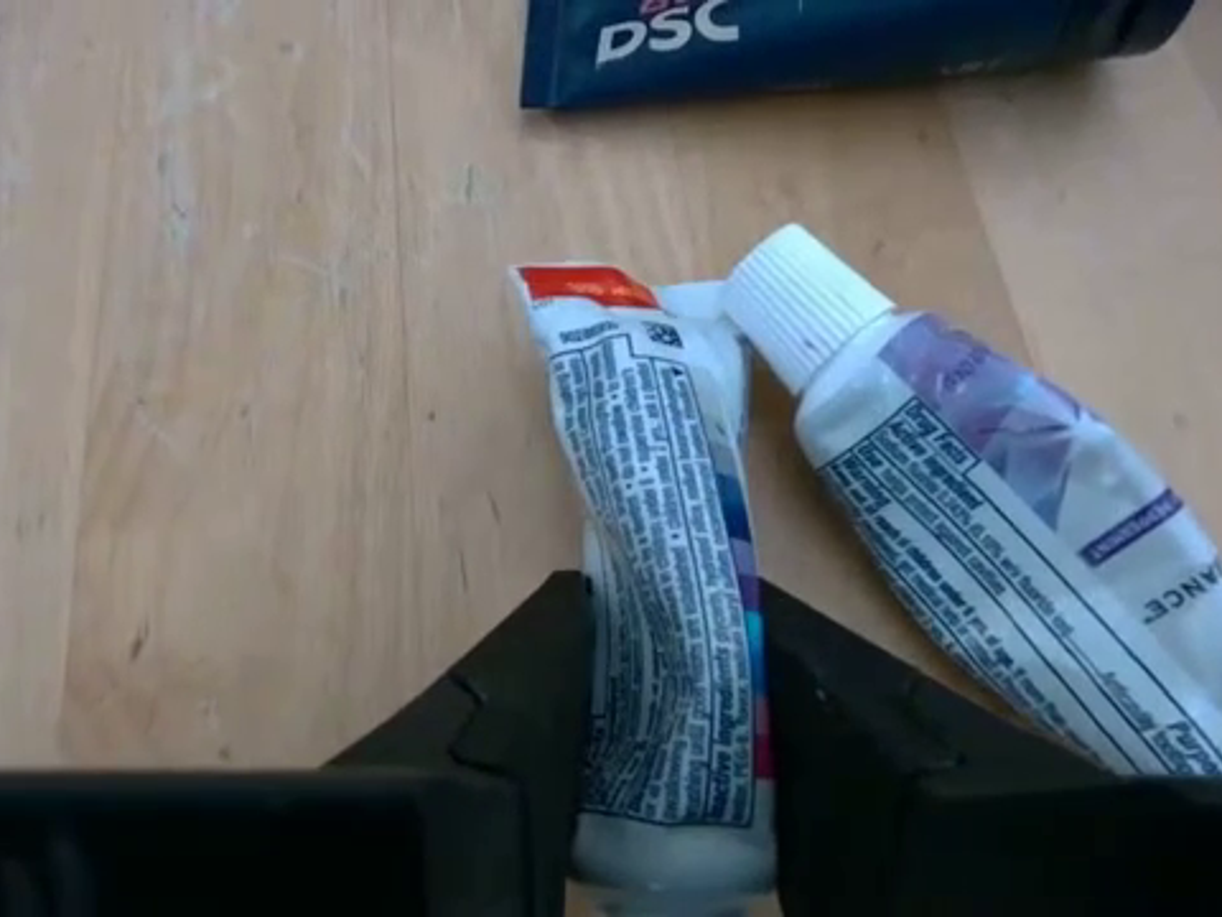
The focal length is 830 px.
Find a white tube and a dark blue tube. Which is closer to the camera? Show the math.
White tube: pixel (1050, 559), depth ≈ 9.4 cm
Dark blue tube: pixel (619, 52), depth ≈ 13.1 cm
Compare the depths: 9.4 < 13.1
Answer: white tube
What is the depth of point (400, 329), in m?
0.121
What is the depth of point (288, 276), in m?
0.124
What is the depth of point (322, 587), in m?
0.107
